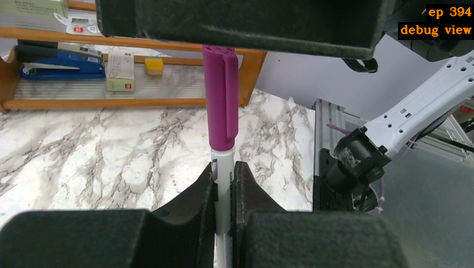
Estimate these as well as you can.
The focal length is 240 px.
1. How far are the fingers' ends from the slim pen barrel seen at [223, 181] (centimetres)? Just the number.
4.4
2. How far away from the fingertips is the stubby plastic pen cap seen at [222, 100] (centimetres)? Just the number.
6.7
